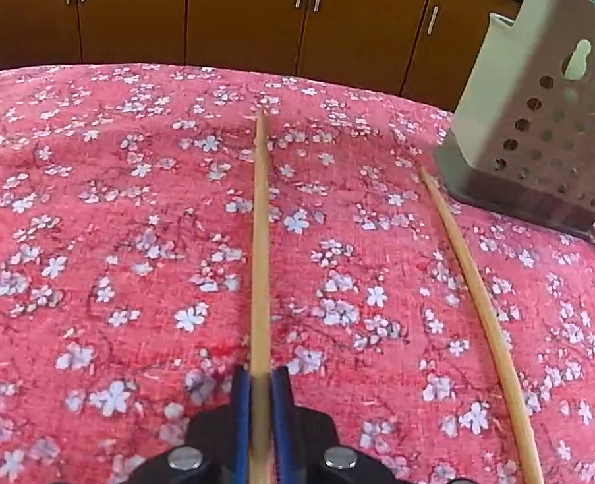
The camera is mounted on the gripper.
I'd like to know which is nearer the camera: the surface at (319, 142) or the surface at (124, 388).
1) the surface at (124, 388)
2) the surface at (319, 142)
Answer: 1
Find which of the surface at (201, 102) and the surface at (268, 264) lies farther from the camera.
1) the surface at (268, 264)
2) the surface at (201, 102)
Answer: 2
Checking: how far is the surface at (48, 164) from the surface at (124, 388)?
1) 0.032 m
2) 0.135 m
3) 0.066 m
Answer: 2
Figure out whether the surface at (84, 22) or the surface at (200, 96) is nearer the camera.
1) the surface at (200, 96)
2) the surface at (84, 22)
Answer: 1
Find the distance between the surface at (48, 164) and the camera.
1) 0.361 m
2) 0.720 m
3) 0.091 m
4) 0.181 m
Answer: 4
